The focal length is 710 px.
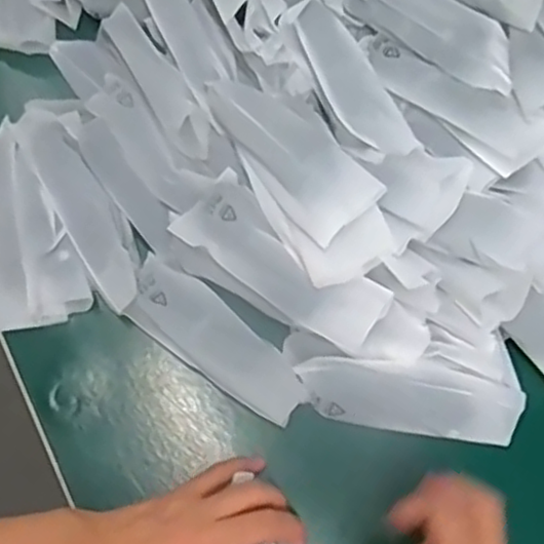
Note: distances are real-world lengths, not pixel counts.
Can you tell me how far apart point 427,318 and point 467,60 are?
0.178 metres

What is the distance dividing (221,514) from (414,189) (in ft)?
0.775

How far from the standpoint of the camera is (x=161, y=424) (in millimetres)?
514

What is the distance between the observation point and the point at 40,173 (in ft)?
1.701

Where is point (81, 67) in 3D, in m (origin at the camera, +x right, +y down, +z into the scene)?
(-0.150, -0.161, 0.558)

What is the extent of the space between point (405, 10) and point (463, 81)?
6.3 centimetres

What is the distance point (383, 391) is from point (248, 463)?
0.341 feet

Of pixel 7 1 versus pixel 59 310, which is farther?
pixel 7 1

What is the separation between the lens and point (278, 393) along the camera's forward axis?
0.503m

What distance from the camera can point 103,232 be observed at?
1.651ft

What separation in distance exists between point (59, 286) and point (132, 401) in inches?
3.90

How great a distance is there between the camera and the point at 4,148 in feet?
1.740

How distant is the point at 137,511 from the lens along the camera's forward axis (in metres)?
0.441

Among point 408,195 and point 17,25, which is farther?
point 17,25

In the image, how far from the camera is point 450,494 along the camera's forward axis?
1.401 ft

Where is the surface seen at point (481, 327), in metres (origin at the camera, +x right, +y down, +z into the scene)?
(0.138, 0.037, 0.471)

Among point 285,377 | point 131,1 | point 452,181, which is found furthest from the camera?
point 131,1

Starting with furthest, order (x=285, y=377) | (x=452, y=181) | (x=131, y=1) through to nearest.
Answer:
(x=131, y=1) → (x=285, y=377) → (x=452, y=181)

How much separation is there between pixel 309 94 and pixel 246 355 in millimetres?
197

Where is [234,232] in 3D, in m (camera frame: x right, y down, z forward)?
(-0.026, -0.027, 0.494)

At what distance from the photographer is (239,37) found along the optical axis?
50.8 centimetres

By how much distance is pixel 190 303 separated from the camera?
51.8cm
